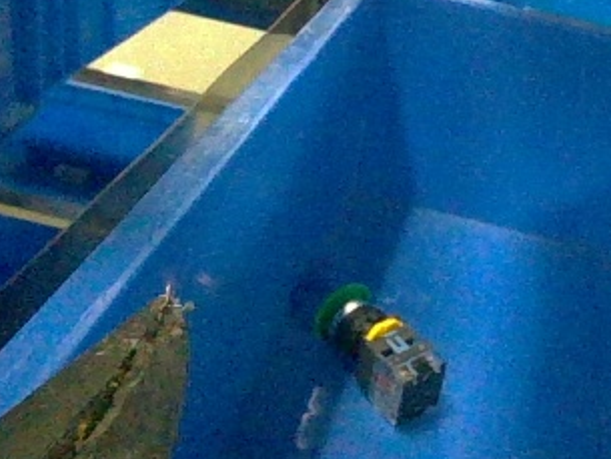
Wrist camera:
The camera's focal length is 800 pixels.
The green button seen at (377, 351) appears at a camera distance of 43 cm.
From where the picture was taken, point (345, 49) is about 48 cm away.
The estimated depth of point (171, 357) from the camera is 10 cm.
The camera is separated from point (375, 89) by 56 cm.
The scene depth at point (355, 425) is 43 cm.
The range from the camera to point (101, 365) is 9 cm.
